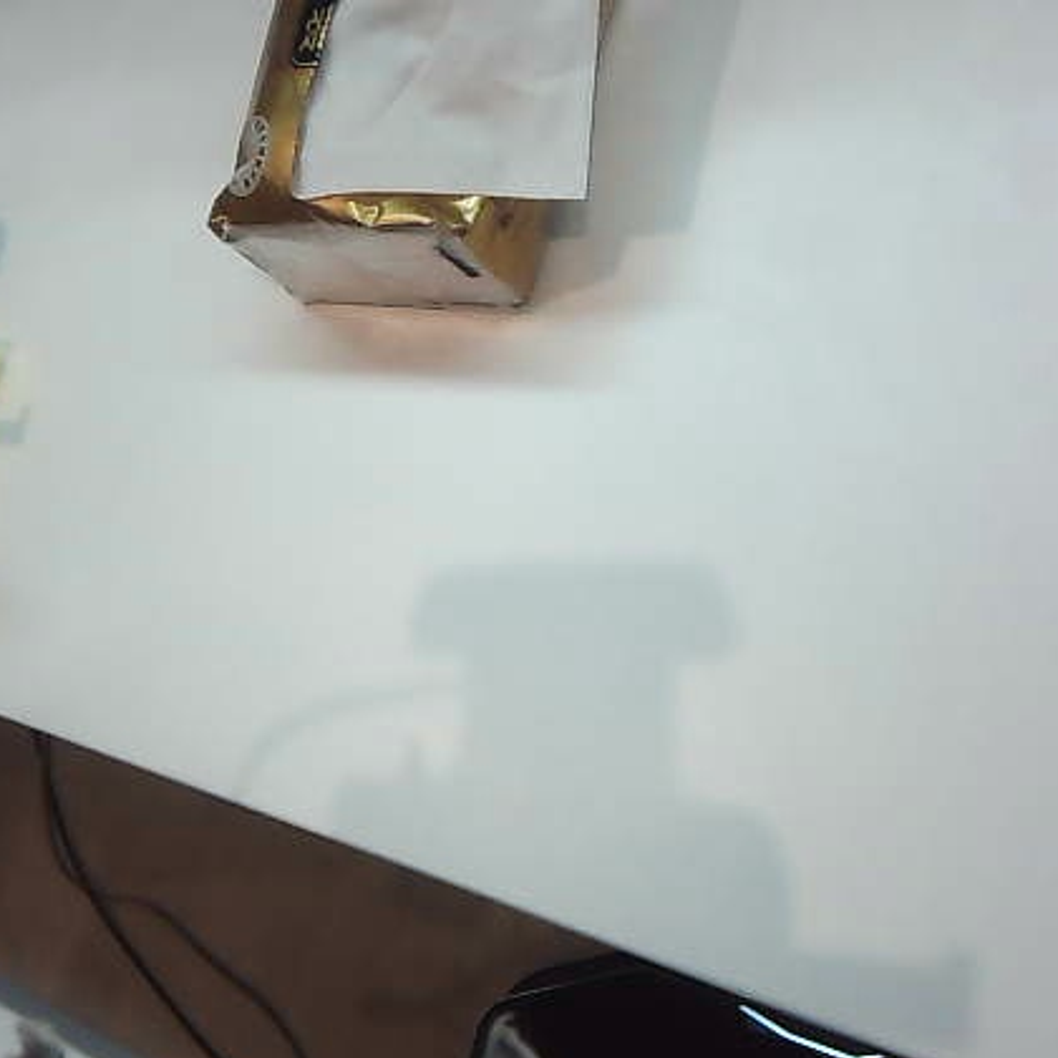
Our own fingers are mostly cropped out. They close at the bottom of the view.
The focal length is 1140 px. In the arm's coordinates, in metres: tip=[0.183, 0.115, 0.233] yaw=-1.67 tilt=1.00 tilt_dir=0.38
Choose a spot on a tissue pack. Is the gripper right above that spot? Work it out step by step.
Tissue pack: pixel (411, 152)
Going straight down, the gripper lands at: (898, 1000)
Gap right in the picture ≈ -0.092 m
Gap up in the picture ≈ 0.225 m
Picture right, in the arm's axes = (cos(yaw), sin(yaw)) = (cos(-1.67), sin(-1.67)) = (-0.099, -0.995)
Picture up, in the arm's axes = (-sin(yaw), cos(yaw)) = (0.995, -0.099)
Move = gap right × picture right + gap up × picture up = -0.092 × (-0.099, -0.995) + 0.225 × (0.995, -0.099) = (0.233, 0.069) m
Goal = tip + move = (0.183, 0.115) + (0.233, 0.069) = (0.416, 0.184) m
Distance to move = √(0.233² + 0.069²) = 0.243 m
Lined up (within 0.02 m)? 0.243 ≥ 0.02, so no
